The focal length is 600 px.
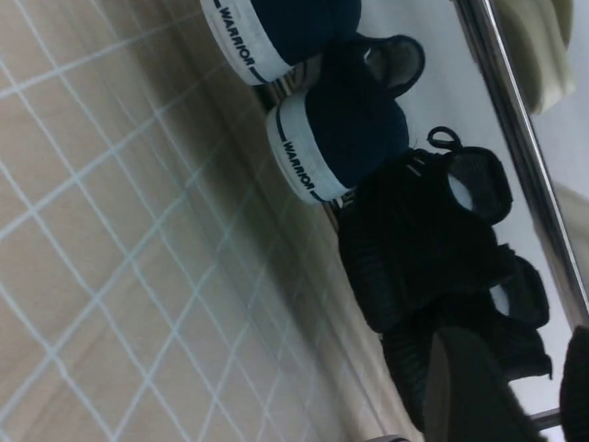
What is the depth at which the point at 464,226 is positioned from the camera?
0.416 meters

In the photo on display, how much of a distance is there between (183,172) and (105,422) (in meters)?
0.188

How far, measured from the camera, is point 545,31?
704mm

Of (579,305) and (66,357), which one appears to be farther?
(579,305)

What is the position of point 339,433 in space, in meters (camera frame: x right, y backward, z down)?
(0.038, -0.499, 0.176)

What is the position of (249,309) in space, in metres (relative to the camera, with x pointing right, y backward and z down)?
(-0.031, -0.420, 0.062)

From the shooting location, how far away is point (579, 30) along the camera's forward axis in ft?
2.479

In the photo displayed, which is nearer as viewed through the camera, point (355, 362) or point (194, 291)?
point (194, 291)

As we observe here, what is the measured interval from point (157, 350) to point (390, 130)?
187 millimetres

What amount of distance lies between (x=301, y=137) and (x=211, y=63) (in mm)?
211

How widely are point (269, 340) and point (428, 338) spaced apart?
0.113 meters

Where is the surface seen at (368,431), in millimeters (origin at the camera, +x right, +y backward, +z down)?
(69, -564, 197)

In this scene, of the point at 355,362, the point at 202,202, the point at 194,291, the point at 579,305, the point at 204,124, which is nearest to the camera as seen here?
the point at 194,291

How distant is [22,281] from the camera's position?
23.4 cm

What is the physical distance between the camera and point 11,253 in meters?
0.234

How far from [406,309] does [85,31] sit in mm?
270

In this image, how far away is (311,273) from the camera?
1.881 feet

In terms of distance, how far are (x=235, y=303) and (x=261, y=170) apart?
0.173 meters

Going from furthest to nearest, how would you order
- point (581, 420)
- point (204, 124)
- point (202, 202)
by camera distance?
point (204, 124)
point (202, 202)
point (581, 420)

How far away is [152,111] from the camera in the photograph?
15.28 inches

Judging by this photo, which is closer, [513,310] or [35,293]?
[35,293]

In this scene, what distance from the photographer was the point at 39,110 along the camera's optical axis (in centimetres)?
28.3

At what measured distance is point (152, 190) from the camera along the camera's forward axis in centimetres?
35.2
